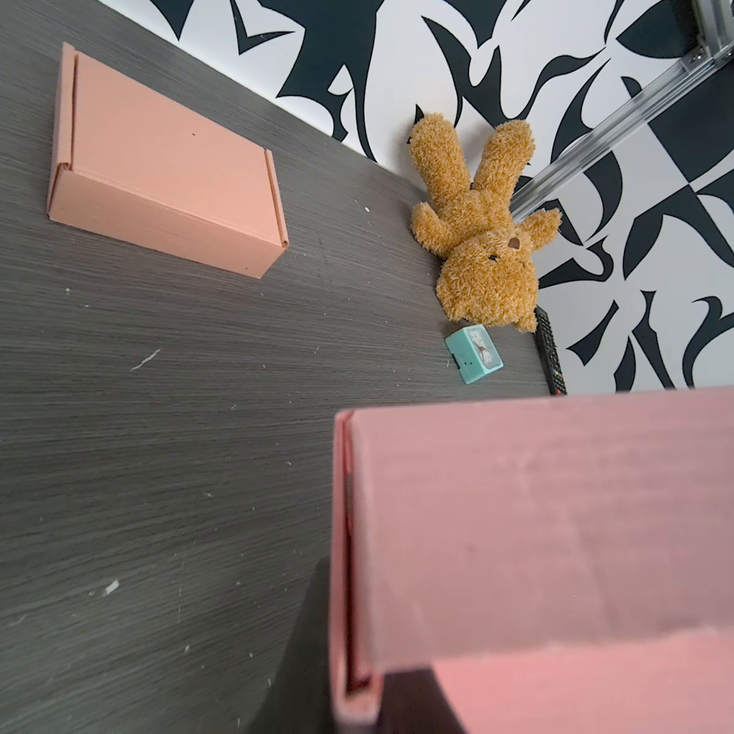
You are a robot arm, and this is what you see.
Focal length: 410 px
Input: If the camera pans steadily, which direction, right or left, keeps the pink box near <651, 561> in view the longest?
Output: right
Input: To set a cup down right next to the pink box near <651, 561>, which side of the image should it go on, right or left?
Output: right
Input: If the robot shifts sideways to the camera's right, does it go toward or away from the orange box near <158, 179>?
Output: away from
